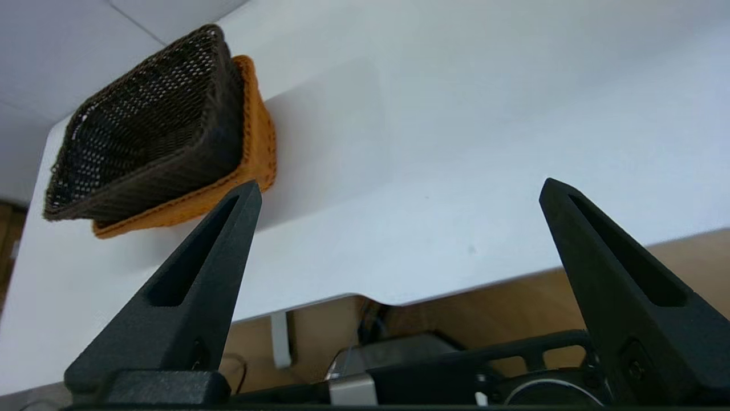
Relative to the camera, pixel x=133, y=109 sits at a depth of 57.5 cm.
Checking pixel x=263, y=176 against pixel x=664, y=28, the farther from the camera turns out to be pixel x=263, y=176.
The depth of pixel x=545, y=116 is 38.0 cm.
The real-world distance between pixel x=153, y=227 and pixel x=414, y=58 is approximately 44.8 cm.
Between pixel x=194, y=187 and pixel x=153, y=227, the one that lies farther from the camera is pixel x=153, y=227.
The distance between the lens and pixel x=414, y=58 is 48.3 cm.
